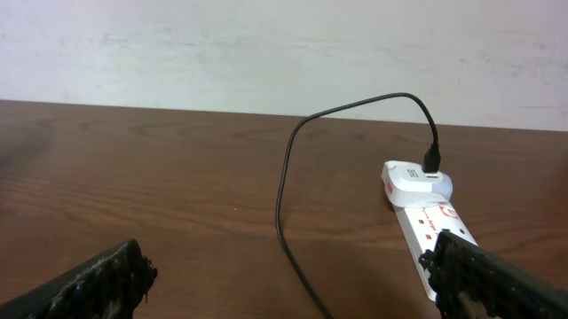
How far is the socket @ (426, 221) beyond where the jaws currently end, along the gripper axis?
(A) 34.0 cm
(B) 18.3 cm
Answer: B
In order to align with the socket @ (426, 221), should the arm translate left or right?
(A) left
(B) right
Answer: B
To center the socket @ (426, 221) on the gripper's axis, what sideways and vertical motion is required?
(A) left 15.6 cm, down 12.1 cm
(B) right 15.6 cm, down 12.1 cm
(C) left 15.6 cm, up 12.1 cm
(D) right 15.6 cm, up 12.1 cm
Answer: B
